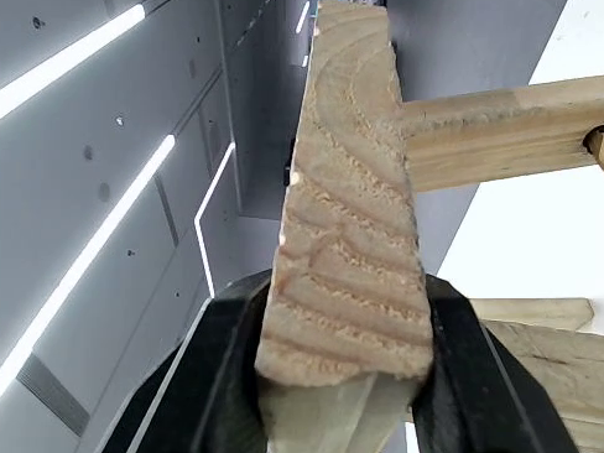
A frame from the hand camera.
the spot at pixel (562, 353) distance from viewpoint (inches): 3.9
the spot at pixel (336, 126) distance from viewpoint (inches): 3.7
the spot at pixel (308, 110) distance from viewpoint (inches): 3.9
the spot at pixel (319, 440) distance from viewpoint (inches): 3.0
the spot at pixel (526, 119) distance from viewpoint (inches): 4.6
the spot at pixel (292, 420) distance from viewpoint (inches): 2.7
